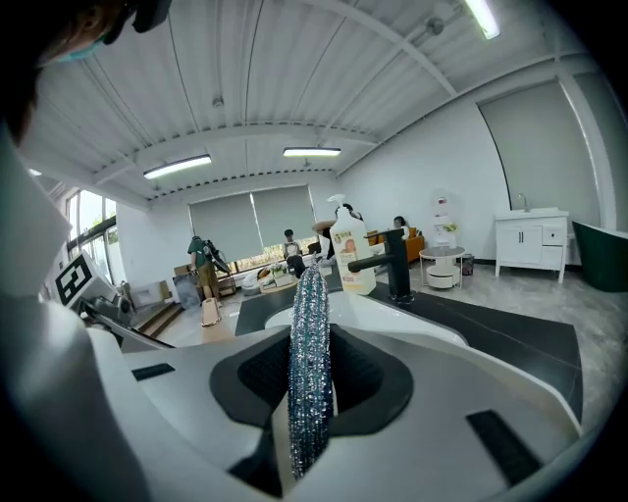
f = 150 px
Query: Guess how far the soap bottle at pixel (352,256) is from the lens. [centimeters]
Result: About 40.6 cm from the camera.
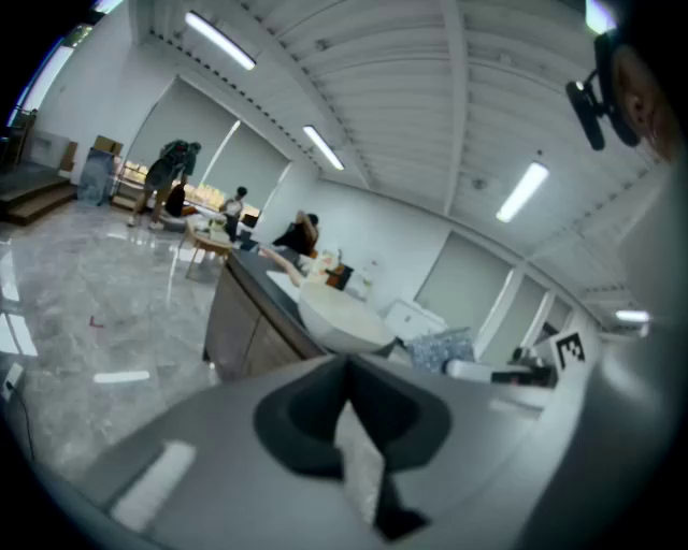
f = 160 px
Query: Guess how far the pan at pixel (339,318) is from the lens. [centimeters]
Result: About 56.1 cm from the camera.
